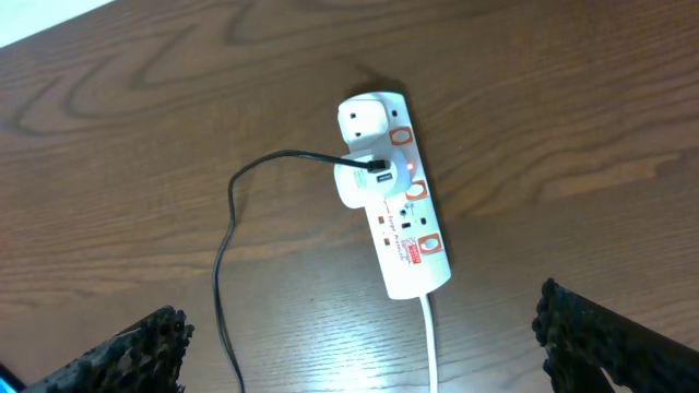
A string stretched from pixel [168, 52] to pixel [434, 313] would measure 42.8 centimeters.
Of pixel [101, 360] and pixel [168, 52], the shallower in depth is pixel [101, 360].
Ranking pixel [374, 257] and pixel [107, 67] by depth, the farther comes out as pixel [107, 67].
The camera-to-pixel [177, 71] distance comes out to 42.1 centimeters.
